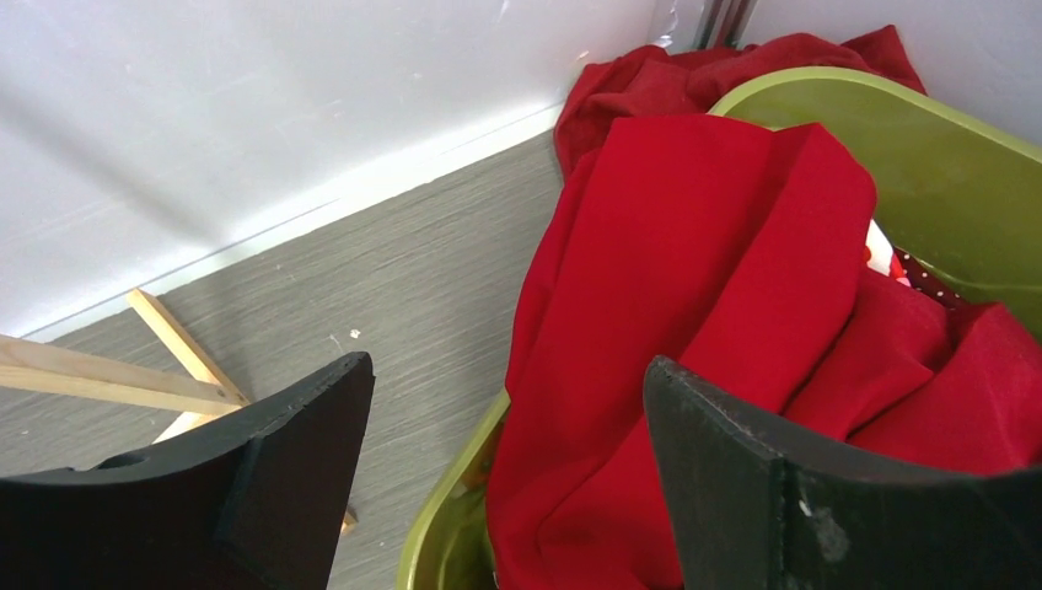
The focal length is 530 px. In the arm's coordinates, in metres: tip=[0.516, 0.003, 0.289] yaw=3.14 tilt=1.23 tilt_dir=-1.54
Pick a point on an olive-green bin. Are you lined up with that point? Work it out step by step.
Olive-green bin: at (956, 172)
Going straight down, the gripper lands at: (526, 413)
Gap right in the image ~ 0.239 m
Gap up in the image ~ 0.133 m
Image right, in the arm's axes = (cos(yaw), sin(yaw)) = (cos(3.14), sin(3.14)) = (-1.000, 0.002)
Image up, in the arm's axes = (-sin(yaw), cos(yaw)) = (-0.002, -1.000)
Move = gap right * image right + gap up * image up = 0.239 * (-1.000, 0.002) + 0.133 * (-0.002, -1.000) = (-0.239, -0.133) m
Target = tip + move = (0.516, 0.003) + (-0.239, -0.133) = (0.277, -0.130) m
Distance to move = sqrt((-0.239)**2 + (-0.133)**2) = 0.274 m
Lined up (within 0.02 m)? 0.274 >= 0.02, so no
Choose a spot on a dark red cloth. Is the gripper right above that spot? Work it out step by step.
Dark red cloth: at (699, 269)
Going straight down, the gripper lands at: (526, 413)
Gap right in the image ~ 0.078 m
Gap up in the image ~ 0.060 m
Image right, in the arm's axes = (cos(yaw), sin(yaw)) = (cos(3.14), sin(3.14)) = (-1.000, 0.002)
Image up, in the arm's axes = (-sin(yaw), cos(yaw)) = (-0.002, -1.000)
Move = gap right * image right + gap up * image up = 0.078 * (-1.000, 0.002) + 0.060 * (-0.002, -1.000) = (-0.078, -0.060) m
Target = tip + move = (0.516, 0.003) + (-0.078, -0.060) = (0.438, -0.057) m
Distance to move = sqrt((-0.078)**2 + (-0.060)**2) = 0.098 m
Lined up (within 0.02 m)? 0.098 >= 0.02, so no
